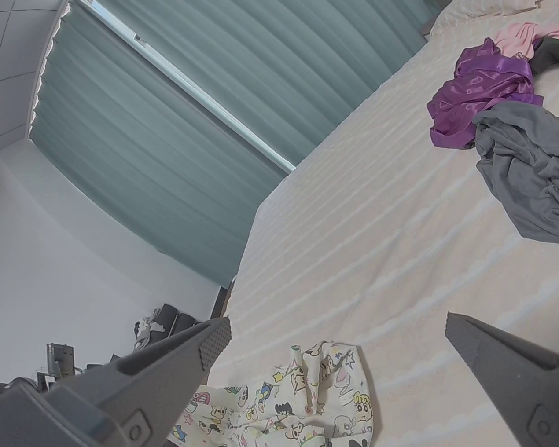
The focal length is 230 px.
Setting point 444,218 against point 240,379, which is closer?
point 444,218

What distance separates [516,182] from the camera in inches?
7.55

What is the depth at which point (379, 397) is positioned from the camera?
0.767ft

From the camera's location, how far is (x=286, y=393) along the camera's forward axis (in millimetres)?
324

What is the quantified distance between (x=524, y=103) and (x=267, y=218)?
1.12 metres

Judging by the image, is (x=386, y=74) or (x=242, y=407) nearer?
(x=242, y=407)

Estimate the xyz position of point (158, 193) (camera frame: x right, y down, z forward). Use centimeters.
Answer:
(-109.6, -24.8, 197.9)

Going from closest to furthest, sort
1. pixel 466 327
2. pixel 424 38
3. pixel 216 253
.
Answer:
pixel 466 327 → pixel 424 38 → pixel 216 253

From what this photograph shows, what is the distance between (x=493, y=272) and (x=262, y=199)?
1814mm

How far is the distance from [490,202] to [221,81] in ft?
5.50

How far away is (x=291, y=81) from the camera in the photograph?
138.1cm

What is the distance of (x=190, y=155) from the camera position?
1.76m

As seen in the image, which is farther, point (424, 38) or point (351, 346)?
point (424, 38)

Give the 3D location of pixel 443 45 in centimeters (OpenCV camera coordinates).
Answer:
(67.8, -79.0, 64.4)

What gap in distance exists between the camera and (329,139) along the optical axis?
3.802 ft

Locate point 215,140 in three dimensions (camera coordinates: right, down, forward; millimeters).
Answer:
(-504, -616, 1683)

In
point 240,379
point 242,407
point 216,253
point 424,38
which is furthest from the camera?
point 216,253

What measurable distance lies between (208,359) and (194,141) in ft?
6.12

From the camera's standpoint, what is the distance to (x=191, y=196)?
198.1 centimetres

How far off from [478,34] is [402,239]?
2.815 feet

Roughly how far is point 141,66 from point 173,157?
0.74 meters

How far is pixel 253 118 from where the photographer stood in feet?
5.08

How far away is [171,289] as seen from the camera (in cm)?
220.4
